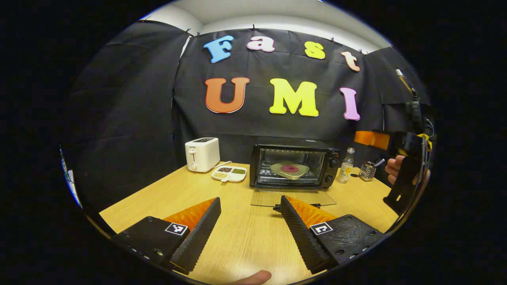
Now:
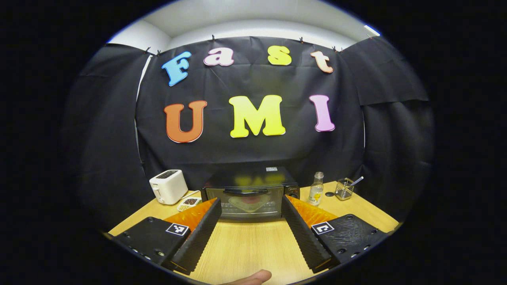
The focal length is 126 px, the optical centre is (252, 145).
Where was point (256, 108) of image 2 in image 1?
[294, 90]
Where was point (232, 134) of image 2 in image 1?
[271, 110]
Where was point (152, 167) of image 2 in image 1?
[182, 136]
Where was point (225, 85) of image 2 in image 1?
[266, 67]
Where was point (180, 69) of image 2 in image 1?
[223, 49]
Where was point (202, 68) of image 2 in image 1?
[245, 51]
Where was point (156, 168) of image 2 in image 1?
[186, 137]
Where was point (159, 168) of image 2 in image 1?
[191, 137]
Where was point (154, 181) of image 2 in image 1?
[191, 144]
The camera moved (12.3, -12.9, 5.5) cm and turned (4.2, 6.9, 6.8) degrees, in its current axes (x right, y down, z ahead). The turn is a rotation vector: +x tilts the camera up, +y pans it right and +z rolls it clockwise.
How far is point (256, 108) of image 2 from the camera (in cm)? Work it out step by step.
Same point in image 1: (294, 90)
Lens distortion: too large to triangulate
Depth: about 78.0 cm
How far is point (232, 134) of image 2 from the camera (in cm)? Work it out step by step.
Same point in image 1: (271, 110)
Lens distortion: too large to triangulate
Depth: about 76.3 cm
